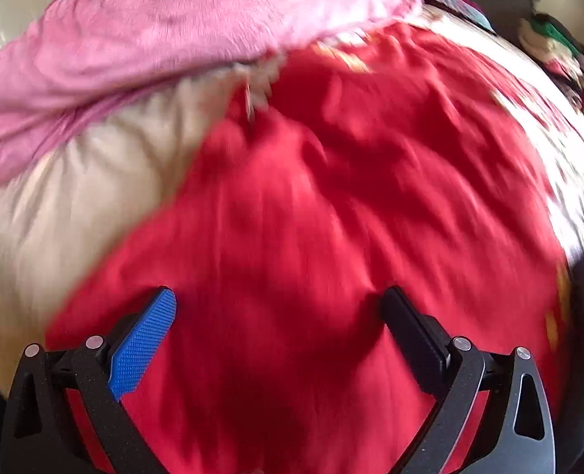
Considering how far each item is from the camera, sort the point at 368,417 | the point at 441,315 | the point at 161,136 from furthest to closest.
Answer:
1. the point at 161,136
2. the point at 441,315
3. the point at 368,417

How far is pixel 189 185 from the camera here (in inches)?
5.50

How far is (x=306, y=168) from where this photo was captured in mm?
152

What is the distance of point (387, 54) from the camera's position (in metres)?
0.248

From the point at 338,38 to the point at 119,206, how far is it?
0.328 meters

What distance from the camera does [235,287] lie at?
0.350ft

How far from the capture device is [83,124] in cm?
17.6

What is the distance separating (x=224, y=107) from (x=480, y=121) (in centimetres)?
21.2

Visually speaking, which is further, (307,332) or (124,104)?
(124,104)

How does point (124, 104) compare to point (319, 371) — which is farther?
point (124, 104)

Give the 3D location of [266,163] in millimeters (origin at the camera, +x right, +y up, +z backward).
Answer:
(-14, 41, -139)

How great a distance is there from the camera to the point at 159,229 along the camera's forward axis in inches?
4.68

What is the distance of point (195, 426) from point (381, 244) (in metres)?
0.128

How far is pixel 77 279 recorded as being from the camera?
0.112 m

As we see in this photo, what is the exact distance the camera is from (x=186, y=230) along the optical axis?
11.9 centimetres

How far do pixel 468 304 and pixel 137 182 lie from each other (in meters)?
0.229

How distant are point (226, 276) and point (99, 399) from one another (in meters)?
0.075

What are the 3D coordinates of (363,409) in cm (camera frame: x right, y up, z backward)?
(3.0, -7.0, -8.3)

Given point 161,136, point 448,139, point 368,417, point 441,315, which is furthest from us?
point 161,136

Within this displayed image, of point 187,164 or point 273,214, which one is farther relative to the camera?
point 187,164

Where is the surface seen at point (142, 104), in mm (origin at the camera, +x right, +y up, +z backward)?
(-150, 132, -199)

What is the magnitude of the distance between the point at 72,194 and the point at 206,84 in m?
0.164

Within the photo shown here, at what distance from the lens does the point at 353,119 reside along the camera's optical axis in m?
0.152
